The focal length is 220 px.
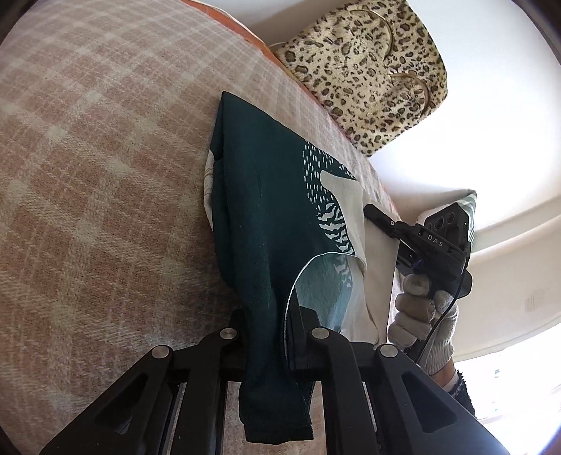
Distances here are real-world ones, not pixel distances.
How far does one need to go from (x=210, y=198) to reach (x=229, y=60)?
208 millimetres

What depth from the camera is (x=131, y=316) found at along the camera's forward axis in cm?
7.6

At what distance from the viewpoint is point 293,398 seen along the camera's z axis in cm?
6.8

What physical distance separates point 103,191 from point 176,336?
0.257 ft

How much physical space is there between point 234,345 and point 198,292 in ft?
0.139

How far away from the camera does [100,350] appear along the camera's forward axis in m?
0.058

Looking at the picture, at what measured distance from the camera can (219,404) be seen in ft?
0.151

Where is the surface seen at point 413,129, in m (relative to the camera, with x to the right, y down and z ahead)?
(0.412, -0.304, 0.552)

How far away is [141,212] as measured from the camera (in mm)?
94

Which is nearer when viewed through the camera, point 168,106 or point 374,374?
point 374,374

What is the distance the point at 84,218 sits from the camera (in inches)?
2.76

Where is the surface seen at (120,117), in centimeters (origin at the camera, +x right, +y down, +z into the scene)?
(-9.2, -6.6, 9.3)

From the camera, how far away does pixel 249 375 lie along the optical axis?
0.219 ft

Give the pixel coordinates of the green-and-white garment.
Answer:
(264, 217)

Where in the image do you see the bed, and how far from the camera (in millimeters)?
(98, 174), 79 millimeters

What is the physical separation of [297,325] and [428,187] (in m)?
0.921

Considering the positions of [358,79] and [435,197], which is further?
[435,197]

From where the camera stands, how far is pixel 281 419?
0.061 m

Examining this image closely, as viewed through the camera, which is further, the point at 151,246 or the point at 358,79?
the point at 358,79
